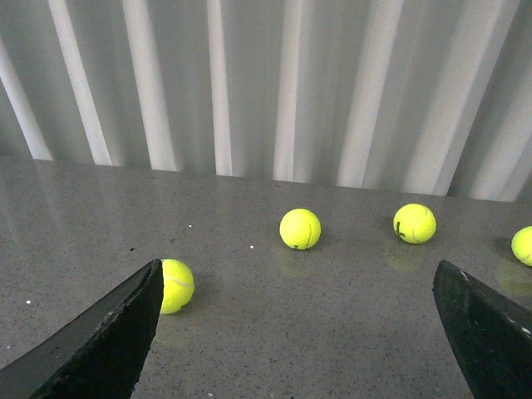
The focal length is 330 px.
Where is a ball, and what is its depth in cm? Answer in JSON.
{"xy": [300, 229], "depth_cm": 52.5}
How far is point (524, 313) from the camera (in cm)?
7.5
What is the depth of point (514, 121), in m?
0.638
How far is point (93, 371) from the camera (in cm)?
6.6
